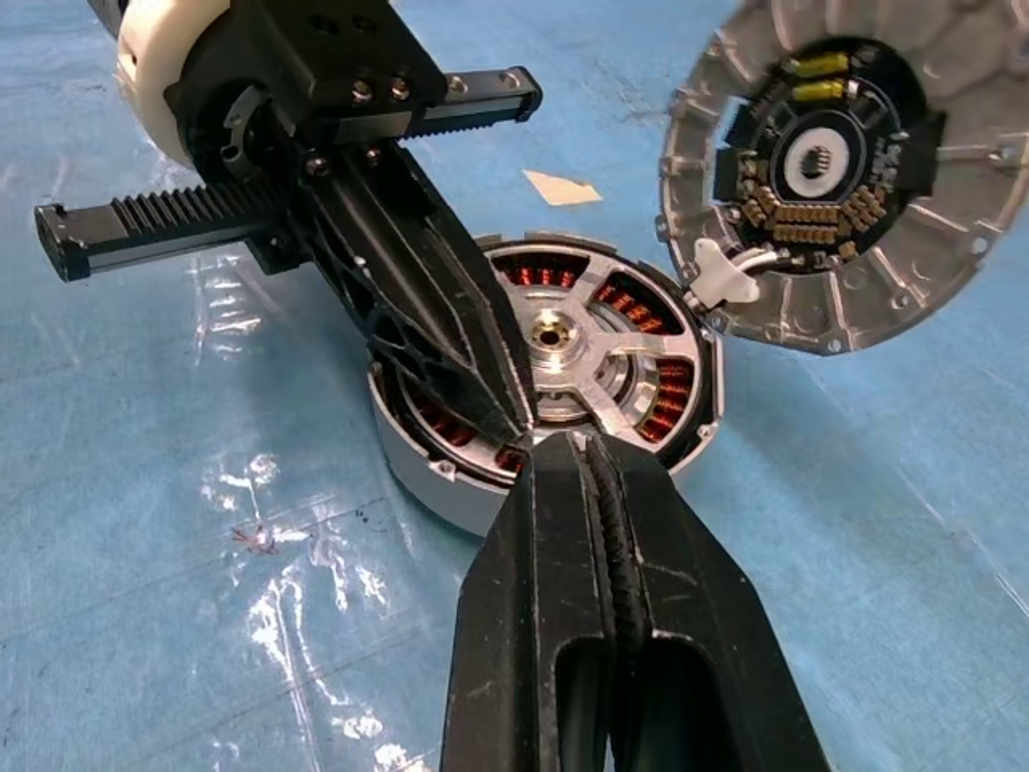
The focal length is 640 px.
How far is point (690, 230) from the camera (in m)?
0.17
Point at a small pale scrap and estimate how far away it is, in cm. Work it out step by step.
Pixel: (563, 188)
Edges: (532, 185), (598, 201)
Size in the image = √((598 − 532)² + (201 − 185)²) = 68 px
Real size ≈ 3.0 cm
Depth = focal length × real size ÷ size in the image = 640 × 3.0 ÷ 68 = 28.2 cm
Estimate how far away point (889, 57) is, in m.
0.13
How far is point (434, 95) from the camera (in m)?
0.14
